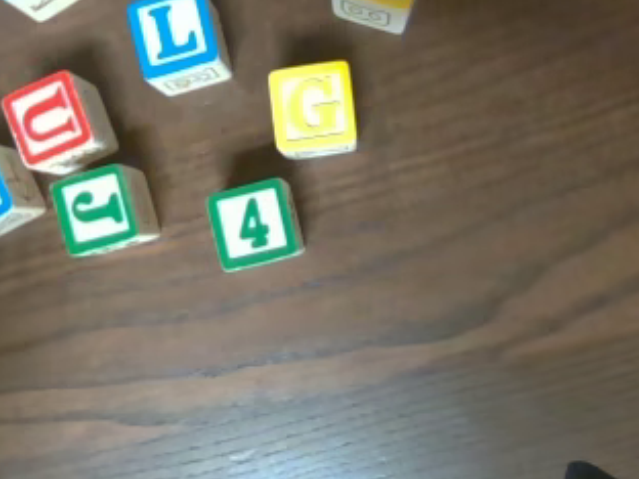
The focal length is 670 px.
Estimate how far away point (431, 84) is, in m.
0.27
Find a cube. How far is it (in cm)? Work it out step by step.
Pixel: (175, 17)
Endpoints: (138, 51), (219, 30)
Apparent size = sqrt((219 - 138)^2 + (51 - 30)^2) = 84 px
Real size: about 3.2 cm
Depth = focal length * real size / apparent size = 670 * 3.2 / 84 = 25.5 cm
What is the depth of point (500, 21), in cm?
26.5
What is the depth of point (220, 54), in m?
0.25
